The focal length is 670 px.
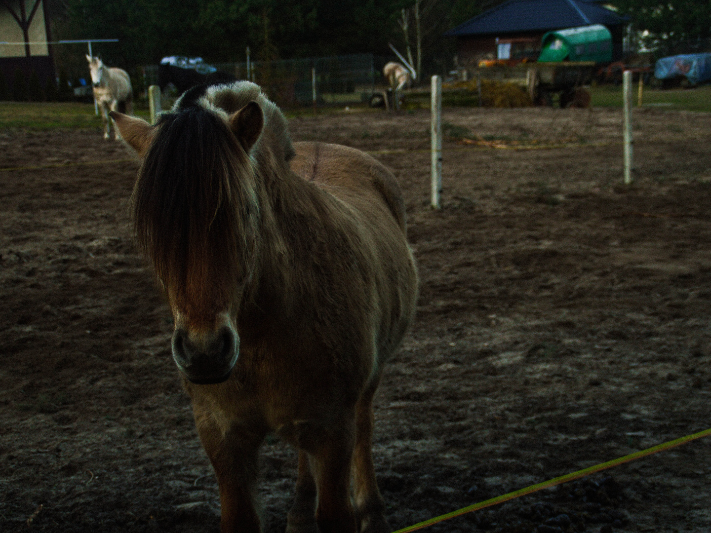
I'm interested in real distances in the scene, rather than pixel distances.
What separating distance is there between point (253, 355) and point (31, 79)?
26829 mm

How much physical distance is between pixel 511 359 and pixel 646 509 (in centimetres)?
178

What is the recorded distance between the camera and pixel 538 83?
23.3m

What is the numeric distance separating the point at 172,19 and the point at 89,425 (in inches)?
1188

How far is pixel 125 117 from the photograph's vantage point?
2.18 metres

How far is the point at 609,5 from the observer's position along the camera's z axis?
52.6 m

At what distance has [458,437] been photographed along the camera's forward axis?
3600 millimetres

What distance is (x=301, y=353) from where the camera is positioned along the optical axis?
7.22 ft

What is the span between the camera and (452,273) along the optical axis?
657cm

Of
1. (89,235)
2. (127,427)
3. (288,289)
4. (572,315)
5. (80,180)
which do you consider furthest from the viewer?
(80,180)

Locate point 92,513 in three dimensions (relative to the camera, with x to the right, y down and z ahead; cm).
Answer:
(-116, 109, 295)

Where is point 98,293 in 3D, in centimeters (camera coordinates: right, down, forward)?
(-228, 24, 595)

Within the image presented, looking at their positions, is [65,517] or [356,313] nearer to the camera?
[356,313]

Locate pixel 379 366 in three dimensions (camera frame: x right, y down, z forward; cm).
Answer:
(11, 45, 305)

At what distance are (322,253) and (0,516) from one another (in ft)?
6.17

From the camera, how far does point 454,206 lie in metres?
9.30

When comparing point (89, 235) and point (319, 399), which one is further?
point (89, 235)

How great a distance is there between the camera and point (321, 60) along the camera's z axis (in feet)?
89.4

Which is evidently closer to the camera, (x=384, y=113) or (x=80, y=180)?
(x=80, y=180)

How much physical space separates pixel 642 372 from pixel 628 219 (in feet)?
14.9

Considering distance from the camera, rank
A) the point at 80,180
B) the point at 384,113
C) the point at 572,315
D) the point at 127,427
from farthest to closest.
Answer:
the point at 384,113 → the point at 80,180 → the point at 572,315 → the point at 127,427

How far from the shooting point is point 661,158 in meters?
12.5

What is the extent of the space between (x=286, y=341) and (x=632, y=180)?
9604 mm
